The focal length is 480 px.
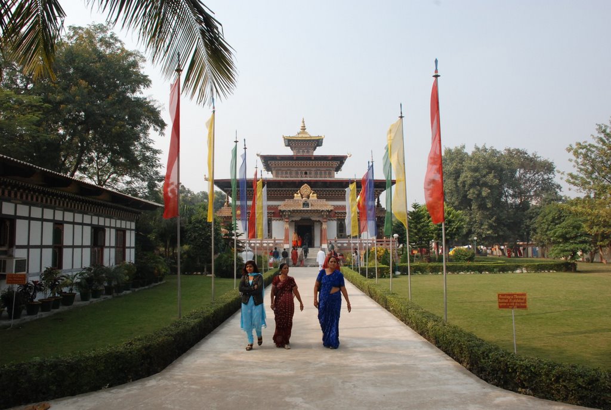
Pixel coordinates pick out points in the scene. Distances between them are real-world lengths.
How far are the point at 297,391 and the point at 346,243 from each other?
34806mm

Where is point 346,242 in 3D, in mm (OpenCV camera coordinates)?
(3447, 3170, 40312)

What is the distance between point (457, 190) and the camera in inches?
2231

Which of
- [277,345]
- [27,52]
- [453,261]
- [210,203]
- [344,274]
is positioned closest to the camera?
[27,52]

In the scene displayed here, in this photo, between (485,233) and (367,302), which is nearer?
(367,302)

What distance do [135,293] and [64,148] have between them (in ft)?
31.0

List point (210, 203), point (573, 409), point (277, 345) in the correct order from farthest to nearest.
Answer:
point (210, 203)
point (277, 345)
point (573, 409)

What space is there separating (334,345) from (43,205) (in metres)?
10.8

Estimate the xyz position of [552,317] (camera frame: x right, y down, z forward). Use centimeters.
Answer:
(636, 289, 1232)

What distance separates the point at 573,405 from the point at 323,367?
316 cm

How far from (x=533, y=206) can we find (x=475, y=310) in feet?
162

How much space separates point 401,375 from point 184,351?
3.79 m

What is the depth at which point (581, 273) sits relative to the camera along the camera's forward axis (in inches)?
1220

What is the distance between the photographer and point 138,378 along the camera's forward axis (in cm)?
651

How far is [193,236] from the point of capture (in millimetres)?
29125

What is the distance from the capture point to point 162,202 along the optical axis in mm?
30594

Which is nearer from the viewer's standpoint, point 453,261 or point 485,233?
point 453,261

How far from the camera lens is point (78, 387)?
231 inches

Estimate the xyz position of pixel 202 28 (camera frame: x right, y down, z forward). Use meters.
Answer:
(-1.54, -2.65, 7.16)

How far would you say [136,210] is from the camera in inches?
914

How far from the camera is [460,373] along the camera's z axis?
667 centimetres

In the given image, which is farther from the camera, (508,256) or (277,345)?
(508,256)

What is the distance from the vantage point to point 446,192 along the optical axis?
58.6 m
